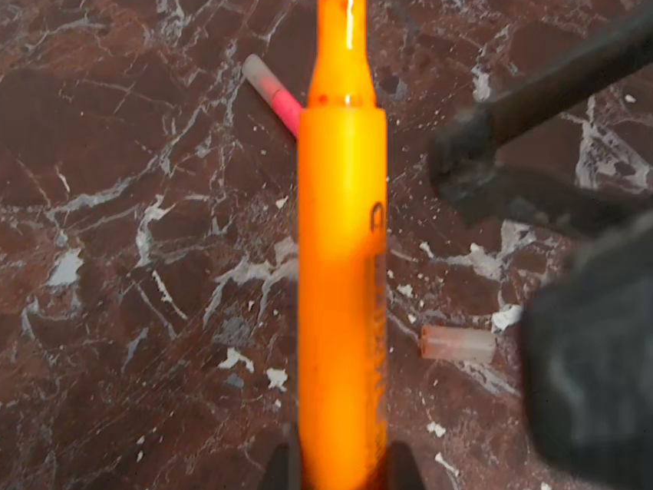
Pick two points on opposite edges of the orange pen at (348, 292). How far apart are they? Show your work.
Actual size: about 1.4 cm
Opposite edges: (298, 292), (384, 292)
Apparent size = 384 - 298 = 86 px
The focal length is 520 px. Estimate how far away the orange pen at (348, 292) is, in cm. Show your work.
Depth = focal length * actual size / apparent size = 520 * 1.4 / 86 = 8.5 cm
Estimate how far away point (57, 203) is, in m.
0.29
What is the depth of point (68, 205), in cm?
29.2
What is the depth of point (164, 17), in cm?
37.9
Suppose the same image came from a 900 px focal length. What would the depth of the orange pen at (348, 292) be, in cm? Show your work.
Depth = focal length * actual size / apparent size = 900 * 1.4 / 86 = 14.7 cm
